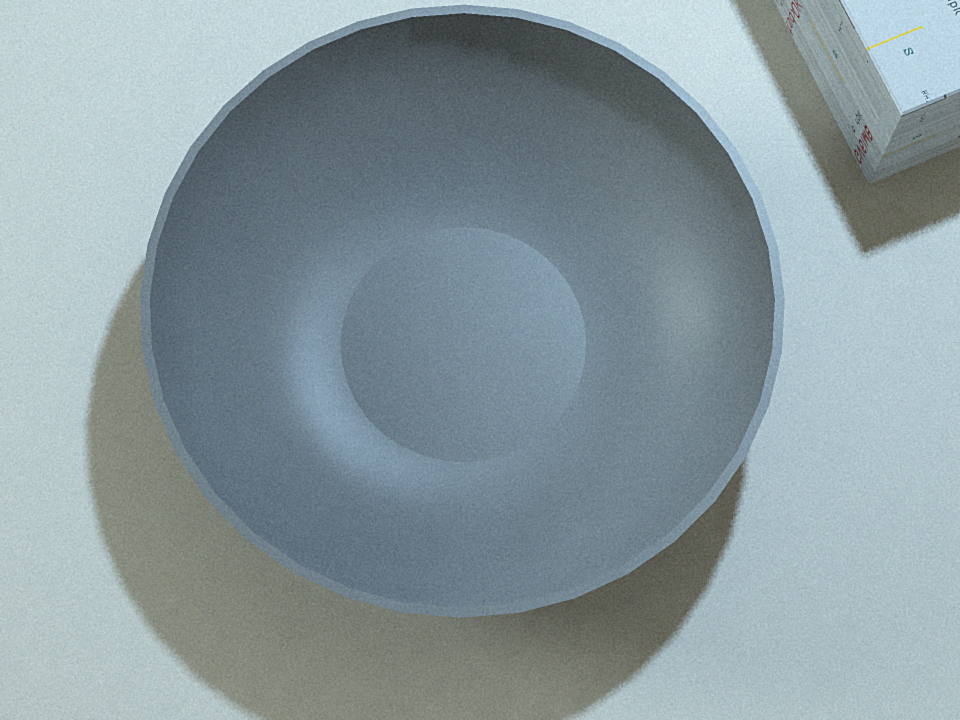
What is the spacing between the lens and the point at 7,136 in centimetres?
72.8

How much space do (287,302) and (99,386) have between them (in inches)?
2.65

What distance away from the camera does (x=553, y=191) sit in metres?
0.713

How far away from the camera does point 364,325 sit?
70.4 cm

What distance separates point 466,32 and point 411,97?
30 mm

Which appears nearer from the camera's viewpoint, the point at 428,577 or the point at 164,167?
the point at 428,577

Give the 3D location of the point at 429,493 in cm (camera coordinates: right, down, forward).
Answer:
(-1.6, 4.3, 68.7)

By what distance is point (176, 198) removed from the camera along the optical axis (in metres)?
0.669

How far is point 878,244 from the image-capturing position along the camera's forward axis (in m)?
0.717

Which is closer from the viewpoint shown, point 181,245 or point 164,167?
point 181,245

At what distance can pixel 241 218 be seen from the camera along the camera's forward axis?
0.695 m

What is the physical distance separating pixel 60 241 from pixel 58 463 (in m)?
0.076

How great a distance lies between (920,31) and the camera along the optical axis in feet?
2.209

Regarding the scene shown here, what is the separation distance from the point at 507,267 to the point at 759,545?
12.3 cm

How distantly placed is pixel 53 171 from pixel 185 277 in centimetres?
7.8

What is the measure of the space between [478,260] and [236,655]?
151 mm

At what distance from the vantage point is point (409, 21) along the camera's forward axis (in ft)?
2.253

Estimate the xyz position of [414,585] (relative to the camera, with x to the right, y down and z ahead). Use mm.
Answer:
(-20, 69, 653)

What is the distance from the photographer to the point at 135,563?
68.5cm

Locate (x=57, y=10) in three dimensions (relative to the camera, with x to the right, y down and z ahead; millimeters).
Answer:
(-146, -120, 741)
